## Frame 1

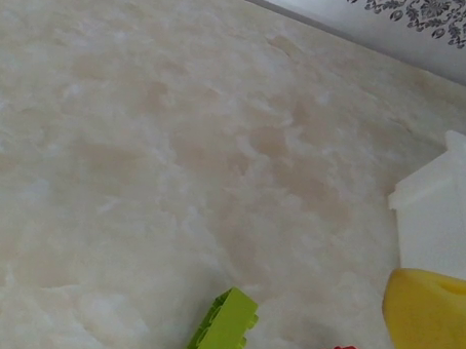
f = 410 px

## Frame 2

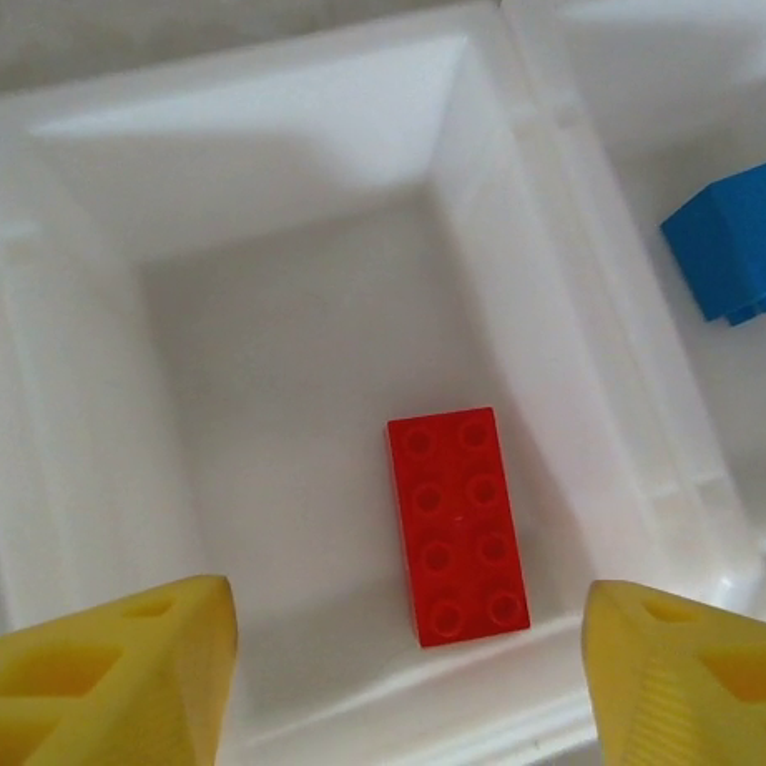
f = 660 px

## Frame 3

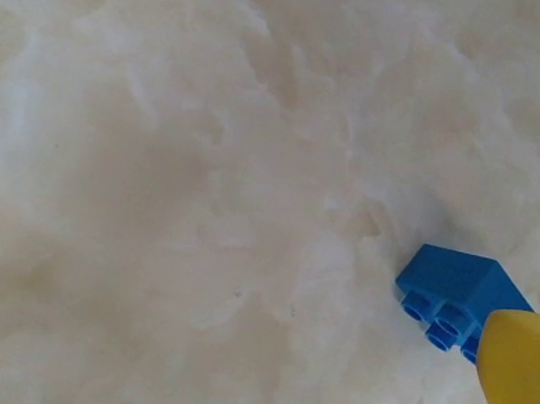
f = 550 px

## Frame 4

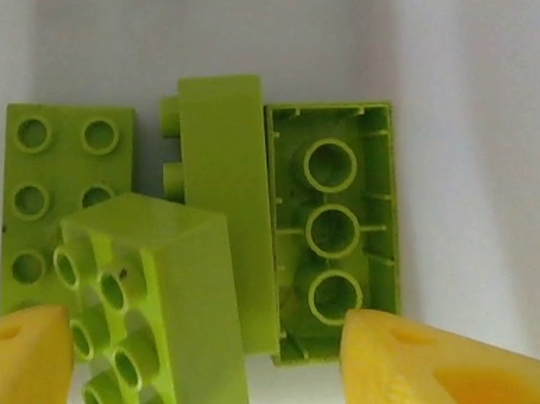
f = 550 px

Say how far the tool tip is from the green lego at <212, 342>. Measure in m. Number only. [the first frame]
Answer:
0.157
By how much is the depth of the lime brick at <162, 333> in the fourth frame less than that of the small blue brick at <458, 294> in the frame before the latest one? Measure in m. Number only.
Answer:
0.076
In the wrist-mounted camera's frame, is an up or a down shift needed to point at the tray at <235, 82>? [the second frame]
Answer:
up
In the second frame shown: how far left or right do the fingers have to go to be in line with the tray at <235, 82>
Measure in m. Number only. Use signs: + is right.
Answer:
-0.039
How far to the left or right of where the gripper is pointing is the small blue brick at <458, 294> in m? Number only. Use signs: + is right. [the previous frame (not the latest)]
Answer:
0.080
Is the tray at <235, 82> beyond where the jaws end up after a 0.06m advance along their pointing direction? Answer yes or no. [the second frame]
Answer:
yes
